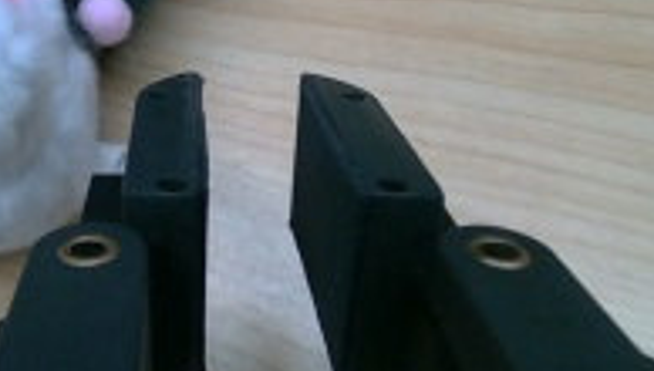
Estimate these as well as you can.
### Does the camera see point column 362, row 207 from a shorter distance than point column 294, row 21? Yes or no?
Yes.

### Does the camera see point column 109, row 119 from a shorter distance than point column 18, row 75? Yes or no?
No.

### Report the depth value at point column 500, row 119. In cm, please. Leave out the unit.
15.8

### Depth to point column 595, row 177, please. In cm, please. Leave out the unit.
15.4

### Is point column 328, row 35 out past 38 centimetres from the camera? Yes or no?
No.

### How much distance lies between point column 109, row 119 and point column 328, row 35, point to point? In cm, please. Leave out the unit.
5.2

